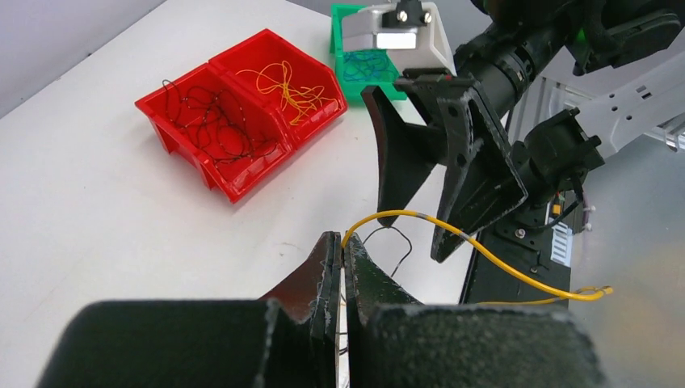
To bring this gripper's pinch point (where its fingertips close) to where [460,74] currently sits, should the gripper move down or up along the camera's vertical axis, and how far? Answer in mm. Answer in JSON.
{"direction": "up", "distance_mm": 107}

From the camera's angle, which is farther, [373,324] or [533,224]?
[533,224]

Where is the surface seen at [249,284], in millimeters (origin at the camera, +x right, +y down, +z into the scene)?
(-120, 106, 429)

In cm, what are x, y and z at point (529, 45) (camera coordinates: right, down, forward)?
(13.3, -11.1, 25.3)

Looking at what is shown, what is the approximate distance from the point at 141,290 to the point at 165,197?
127mm

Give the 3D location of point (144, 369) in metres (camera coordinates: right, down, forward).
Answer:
(-0.018, 0.015, 0.030)

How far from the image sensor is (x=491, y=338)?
32 millimetres

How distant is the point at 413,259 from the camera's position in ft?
1.551

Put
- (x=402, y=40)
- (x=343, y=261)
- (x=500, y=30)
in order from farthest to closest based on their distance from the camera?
(x=500, y=30), (x=402, y=40), (x=343, y=261)

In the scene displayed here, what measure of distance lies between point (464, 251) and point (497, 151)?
0.284 metres

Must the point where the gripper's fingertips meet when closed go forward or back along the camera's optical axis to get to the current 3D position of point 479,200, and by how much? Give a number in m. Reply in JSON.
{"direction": "forward", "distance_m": 0.104}

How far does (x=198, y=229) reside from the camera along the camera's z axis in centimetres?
45.6

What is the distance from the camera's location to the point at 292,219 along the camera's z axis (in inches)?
18.93

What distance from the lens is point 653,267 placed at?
0.504 meters

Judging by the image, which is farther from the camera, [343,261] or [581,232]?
[581,232]

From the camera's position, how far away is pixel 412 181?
326 mm

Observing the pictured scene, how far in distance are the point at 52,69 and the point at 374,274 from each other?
0.713 m

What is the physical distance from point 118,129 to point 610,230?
2.491 ft

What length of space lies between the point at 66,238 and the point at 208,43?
40.6 cm

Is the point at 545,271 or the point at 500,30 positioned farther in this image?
the point at 545,271

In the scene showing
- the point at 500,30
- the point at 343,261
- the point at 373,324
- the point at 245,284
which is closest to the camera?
the point at 373,324

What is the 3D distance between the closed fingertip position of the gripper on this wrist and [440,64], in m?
0.150

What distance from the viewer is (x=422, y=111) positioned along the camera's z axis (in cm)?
28.5

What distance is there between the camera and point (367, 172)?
535mm

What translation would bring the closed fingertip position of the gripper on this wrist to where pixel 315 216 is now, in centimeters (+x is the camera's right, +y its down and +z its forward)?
(-4.3, 0.6, 33.8)

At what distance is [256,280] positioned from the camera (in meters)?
0.432

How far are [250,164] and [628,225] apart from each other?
22.61 inches
